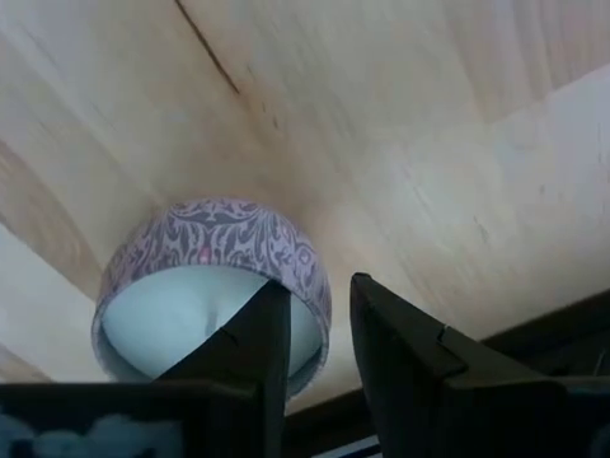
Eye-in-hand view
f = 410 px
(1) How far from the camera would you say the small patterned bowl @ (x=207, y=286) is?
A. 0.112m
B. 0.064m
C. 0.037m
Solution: A
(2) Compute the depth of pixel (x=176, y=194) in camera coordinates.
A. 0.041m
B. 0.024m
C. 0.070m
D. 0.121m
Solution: D
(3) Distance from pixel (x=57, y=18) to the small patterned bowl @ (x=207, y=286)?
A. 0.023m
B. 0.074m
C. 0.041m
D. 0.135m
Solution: B
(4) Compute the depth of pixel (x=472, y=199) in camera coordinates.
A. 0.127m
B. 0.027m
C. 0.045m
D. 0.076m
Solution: A
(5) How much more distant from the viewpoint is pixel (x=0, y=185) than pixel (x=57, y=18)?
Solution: 0.023m
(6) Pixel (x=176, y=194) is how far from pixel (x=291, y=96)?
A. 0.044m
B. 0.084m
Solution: A
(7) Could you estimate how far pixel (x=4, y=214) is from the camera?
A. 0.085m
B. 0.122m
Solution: B
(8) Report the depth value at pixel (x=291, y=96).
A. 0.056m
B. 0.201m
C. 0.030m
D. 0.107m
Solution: D
